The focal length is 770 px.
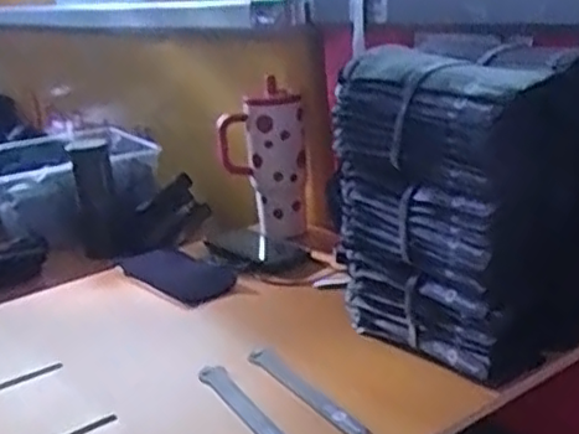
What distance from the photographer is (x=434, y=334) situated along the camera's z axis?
2.575ft

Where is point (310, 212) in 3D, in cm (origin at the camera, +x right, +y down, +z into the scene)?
(3.5, -0.7, 129.3)

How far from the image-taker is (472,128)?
729 millimetres

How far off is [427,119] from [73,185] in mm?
1067

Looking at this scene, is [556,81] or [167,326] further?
[167,326]

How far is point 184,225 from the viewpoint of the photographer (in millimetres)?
1579

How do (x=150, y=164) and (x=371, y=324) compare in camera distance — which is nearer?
(x=371, y=324)

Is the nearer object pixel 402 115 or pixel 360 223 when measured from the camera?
pixel 402 115

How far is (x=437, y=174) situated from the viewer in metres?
0.77

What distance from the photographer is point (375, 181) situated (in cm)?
85.1

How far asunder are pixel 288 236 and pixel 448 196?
530 millimetres

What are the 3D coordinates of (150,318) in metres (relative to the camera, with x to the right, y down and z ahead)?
(-0.182, 0.133, 1.023)

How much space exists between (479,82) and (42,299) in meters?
0.75

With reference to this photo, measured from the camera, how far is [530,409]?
1.08 meters

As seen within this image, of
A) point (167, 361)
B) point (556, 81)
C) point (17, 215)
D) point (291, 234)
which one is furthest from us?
point (17, 215)

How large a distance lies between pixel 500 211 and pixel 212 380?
33.7cm

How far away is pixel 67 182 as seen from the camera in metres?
1.65

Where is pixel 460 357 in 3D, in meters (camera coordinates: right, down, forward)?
(0.170, 0.140, 0.761)

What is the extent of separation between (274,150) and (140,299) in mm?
381

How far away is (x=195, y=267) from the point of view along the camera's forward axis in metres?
1.20

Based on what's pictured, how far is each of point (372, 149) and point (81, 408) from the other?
1.557 ft

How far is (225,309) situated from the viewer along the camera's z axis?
1.01 meters

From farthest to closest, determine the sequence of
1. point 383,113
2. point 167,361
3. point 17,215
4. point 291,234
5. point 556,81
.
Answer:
1. point 17,215
2. point 291,234
3. point 167,361
4. point 383,113
5. point 556,81
